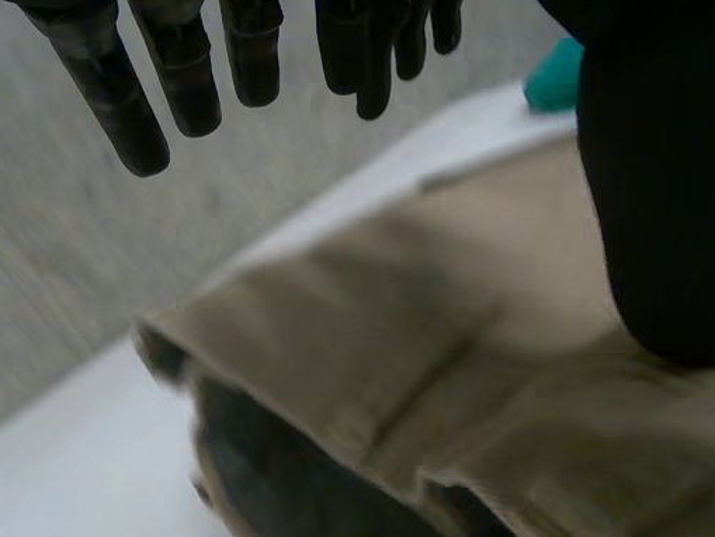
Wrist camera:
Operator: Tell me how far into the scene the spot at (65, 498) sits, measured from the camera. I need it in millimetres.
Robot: 330 millimeters.
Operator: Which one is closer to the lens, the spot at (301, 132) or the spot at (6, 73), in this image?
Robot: The spot at (6, 73).
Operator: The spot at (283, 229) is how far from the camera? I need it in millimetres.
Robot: 690 millimeters.
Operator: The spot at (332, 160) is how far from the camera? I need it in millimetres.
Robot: 761 millimeters.
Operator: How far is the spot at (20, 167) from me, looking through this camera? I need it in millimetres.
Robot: 542 millimeters.
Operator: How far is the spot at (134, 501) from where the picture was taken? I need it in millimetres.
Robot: 289 millimeters.
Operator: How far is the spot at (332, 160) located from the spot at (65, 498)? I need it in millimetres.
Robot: 538 millimeters.
